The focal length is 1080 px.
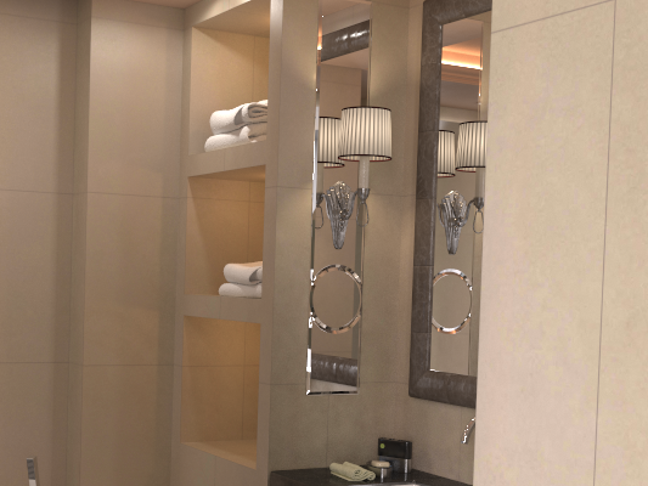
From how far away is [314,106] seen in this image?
3.57 m

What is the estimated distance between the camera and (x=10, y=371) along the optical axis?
3.92 metres

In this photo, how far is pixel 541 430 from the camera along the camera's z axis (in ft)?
4.22

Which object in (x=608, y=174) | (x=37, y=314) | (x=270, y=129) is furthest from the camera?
(x=37, y=314)

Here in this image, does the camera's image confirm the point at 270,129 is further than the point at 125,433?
No

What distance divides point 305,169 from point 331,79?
31cm

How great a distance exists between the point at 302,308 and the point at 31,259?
3.68 ft

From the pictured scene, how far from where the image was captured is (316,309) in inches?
140

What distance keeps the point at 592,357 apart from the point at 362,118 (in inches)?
89.3

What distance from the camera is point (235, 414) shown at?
4166 mm

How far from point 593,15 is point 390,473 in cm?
239

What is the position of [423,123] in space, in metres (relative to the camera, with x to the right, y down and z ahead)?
(0.32, -0.39, 3.61)

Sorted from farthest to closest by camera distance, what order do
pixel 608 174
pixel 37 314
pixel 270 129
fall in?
pixel 37 314 → pixel 270 129 → pixel 608 174

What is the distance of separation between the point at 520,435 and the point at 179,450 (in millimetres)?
2892

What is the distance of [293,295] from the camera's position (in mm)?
3519

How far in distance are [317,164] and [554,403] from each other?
236cm

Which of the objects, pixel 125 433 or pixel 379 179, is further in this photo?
pixel 125 433

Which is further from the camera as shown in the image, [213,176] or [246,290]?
[213,176]

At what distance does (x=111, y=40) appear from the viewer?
4.00m

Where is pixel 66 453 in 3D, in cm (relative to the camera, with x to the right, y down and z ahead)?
(-99, 81, 403)

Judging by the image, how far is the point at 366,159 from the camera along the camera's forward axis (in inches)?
137

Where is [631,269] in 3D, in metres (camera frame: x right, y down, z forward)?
(0.33, 0.03, 1.19)

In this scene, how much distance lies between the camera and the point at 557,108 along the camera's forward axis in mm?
1294
